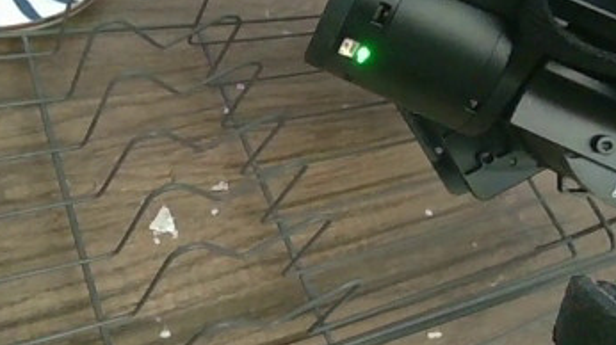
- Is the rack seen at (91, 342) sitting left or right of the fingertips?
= left
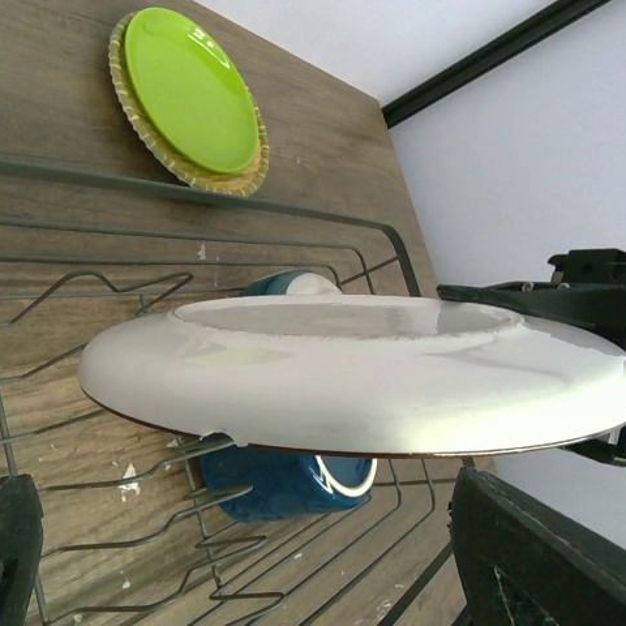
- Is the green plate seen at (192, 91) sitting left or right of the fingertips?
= left
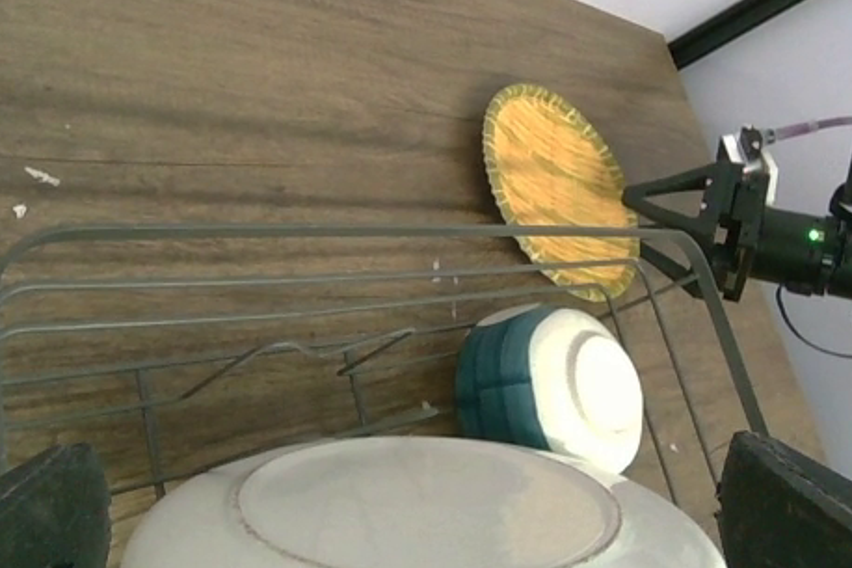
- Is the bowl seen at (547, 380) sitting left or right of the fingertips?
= right
